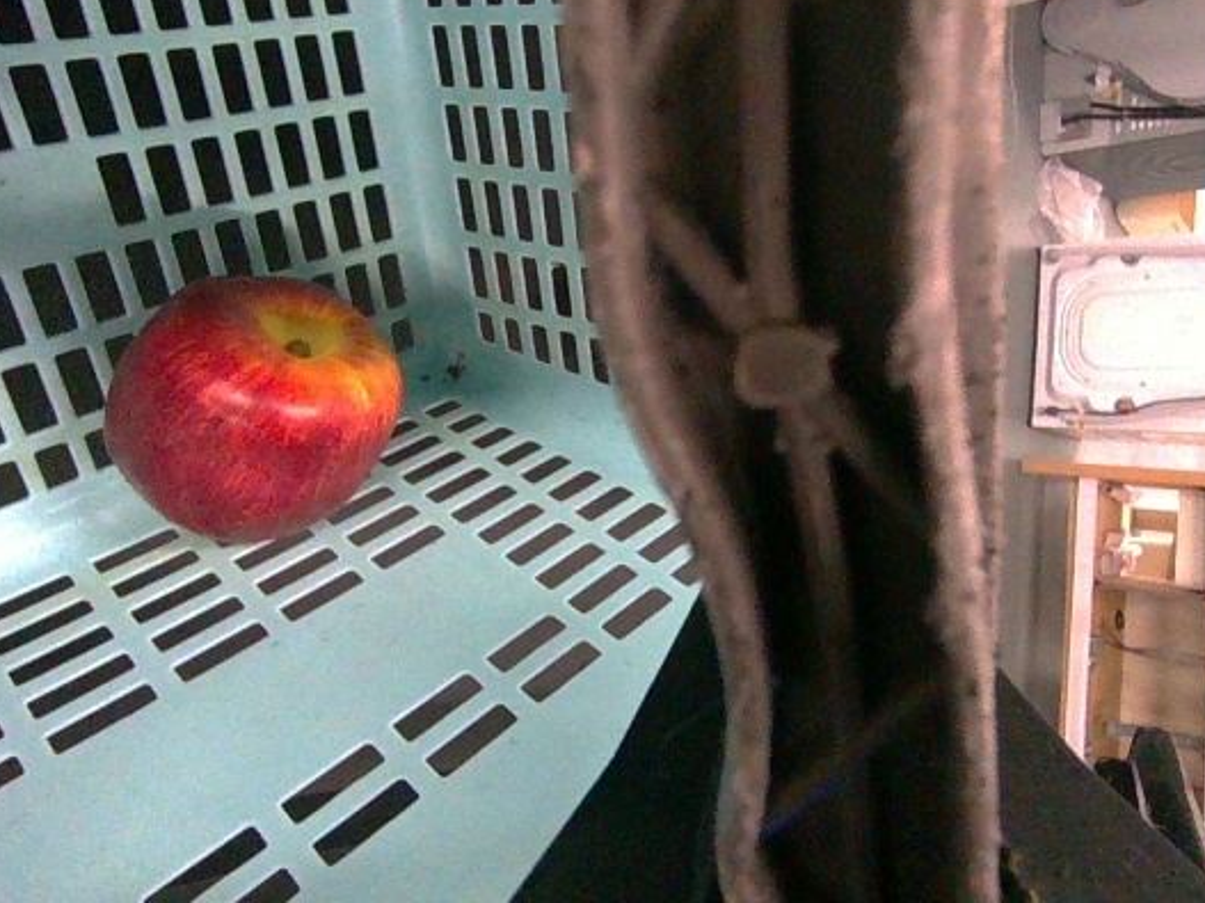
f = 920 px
Question: Tapping the apple on its right edge sends it which way, toward the centre or away from the centre of the image?
Answer: Away from the centre

Question: Sweeping sideways from the photo's centre, which direction gets you to the apple before you hit the edge, left or right?
Answer: Left

